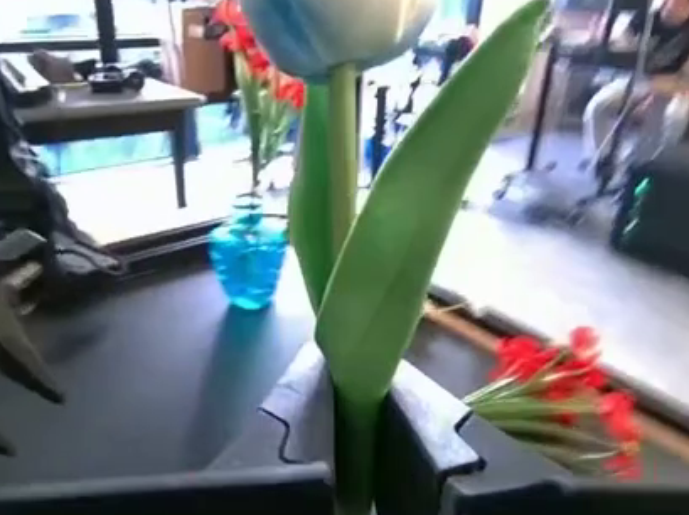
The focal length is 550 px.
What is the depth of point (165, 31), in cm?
230.5
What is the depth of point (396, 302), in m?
0.085
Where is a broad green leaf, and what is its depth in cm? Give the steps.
Pixel: (368, 315)
Edges: (381, 173), (458, 206)
Span in pixels = sqrt((458 - 381)^2 + (206 - 173)^2) = 84 px
Real span ≈ 1.3 cm
Depth = focal length * real span / span in pixels = 550 * 1.3 / 84 = 8.5 cm
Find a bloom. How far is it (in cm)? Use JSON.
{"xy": [334, 19], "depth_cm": 9.5}
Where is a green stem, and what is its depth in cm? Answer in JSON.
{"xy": [342, 74], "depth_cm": 9.9}
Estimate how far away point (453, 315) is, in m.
0.644
